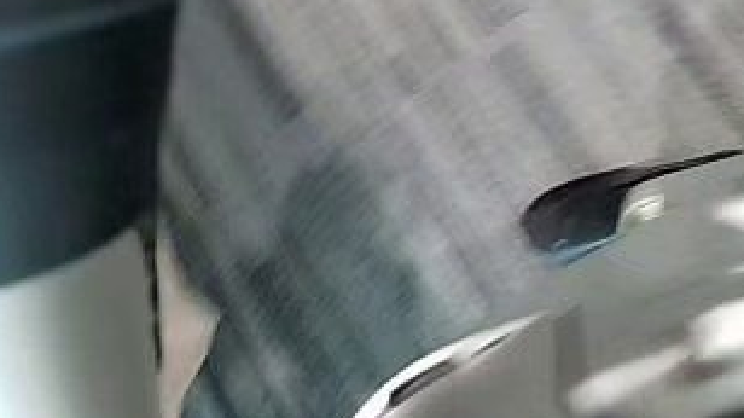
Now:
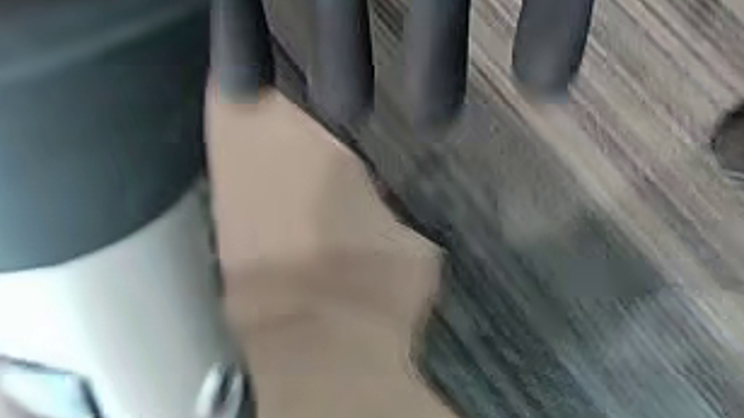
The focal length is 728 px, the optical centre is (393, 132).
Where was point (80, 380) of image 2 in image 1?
on the gripper
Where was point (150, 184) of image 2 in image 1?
on the gripper
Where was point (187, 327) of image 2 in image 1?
on the gripper
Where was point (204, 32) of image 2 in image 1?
on the gripper
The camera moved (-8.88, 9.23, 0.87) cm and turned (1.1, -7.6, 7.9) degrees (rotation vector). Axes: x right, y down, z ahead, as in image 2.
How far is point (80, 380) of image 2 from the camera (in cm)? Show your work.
Match in image 1: it moves with the camera, so can't triangulate
Depth: about 8.1 cm
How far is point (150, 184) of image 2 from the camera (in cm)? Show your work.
Match in image 1: it moves with the camera, so can't triangulate
Depth: about 7.5 cm
